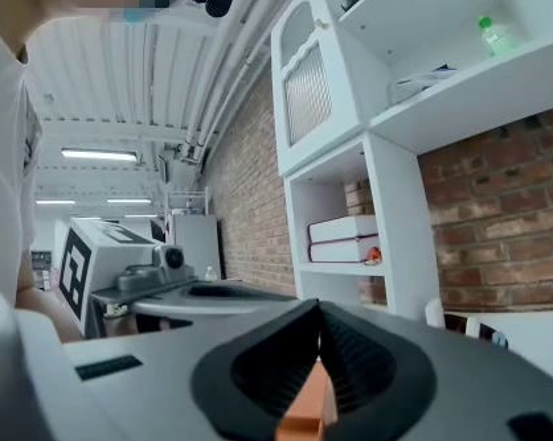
[request] dist the spot at (261, 185) to the spot at (225, 147)?
Options: 0.543 metres | 1.190 metres | 0.248 metres
[reply] 1.190 metres
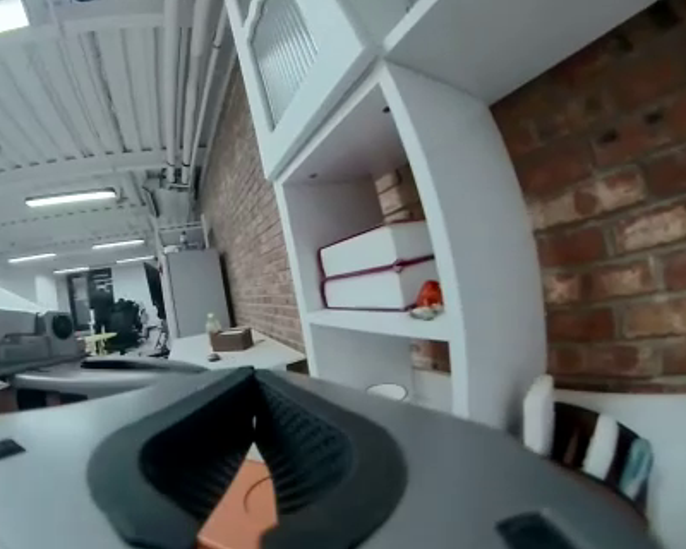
[request] dist the spot at (321, 119) to the spot at (240, 158)?
Options: 1.441 metres | 0.754 metres
[reply] 1.441 metres
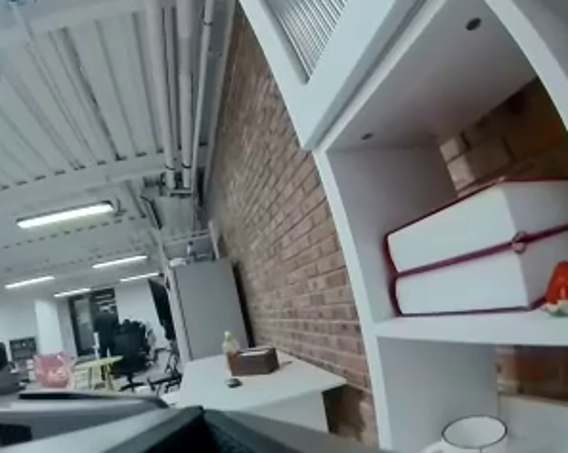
[request] dist the spot at (4, 192) to the spot at (435, 413)?
Options: 3.897 metres | 6.261 metres
[reply] 3.897 metres
